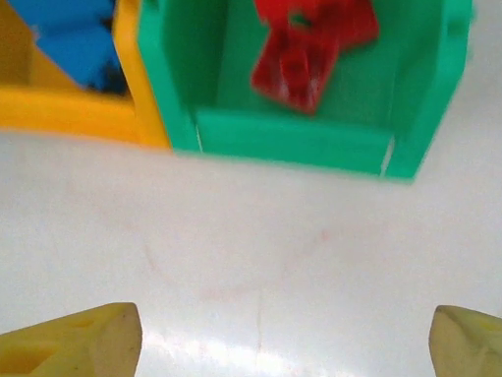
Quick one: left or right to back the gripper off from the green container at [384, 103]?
left
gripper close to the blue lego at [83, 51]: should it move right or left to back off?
right
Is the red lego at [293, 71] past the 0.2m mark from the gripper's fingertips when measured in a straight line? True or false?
false
